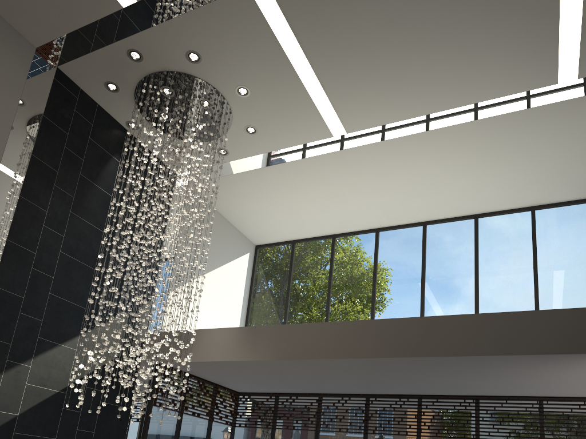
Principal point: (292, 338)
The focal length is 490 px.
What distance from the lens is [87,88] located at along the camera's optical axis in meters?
6.47

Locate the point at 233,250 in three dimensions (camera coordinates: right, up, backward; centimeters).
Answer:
(-116, 171, -958)

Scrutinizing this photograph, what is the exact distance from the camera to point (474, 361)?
567 centimetres

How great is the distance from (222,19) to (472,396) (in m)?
6.00

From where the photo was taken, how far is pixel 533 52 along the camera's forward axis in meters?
5.30

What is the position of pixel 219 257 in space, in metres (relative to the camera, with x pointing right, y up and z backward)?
(-1.37, 1.49, -9.16)

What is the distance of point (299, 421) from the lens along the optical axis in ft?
28.7

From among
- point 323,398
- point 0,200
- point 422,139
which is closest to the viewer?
point 0,200

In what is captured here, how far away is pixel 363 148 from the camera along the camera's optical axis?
707 centimetres

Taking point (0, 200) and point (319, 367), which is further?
point (319, 367)

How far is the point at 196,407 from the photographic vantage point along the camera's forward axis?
8286 millimetres

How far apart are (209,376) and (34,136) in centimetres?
419

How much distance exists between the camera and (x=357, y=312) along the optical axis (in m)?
8.86

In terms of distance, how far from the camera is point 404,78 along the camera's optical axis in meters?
5.80

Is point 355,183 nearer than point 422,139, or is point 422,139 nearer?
point 422,139

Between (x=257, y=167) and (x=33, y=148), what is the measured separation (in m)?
3.18

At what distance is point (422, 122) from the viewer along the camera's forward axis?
646 centimetres

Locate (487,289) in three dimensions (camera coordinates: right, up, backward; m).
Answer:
(3.13, 0.78, -7.96)

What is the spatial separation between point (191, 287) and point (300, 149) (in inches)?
109

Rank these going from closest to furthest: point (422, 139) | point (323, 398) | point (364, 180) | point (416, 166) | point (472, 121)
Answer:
point (472, 121), point (422, 139), point (416, 166), point (364, 180), point (323, 398)

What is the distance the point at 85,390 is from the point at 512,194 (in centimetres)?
694

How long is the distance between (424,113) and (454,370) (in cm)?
330

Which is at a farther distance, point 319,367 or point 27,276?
point 319,367
